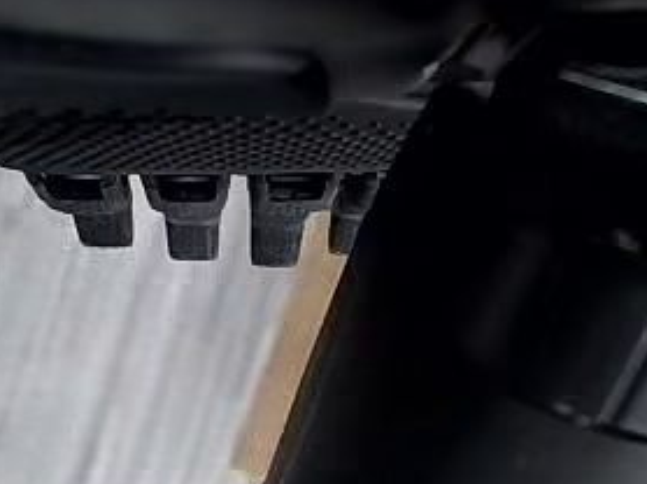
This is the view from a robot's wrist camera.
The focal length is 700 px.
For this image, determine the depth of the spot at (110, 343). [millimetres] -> 976
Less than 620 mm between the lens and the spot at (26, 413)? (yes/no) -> no
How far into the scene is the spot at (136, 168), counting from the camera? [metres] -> 0.102
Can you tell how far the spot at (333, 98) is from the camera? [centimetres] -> 7.2
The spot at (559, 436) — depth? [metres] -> 0.070
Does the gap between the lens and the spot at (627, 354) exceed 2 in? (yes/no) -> yes
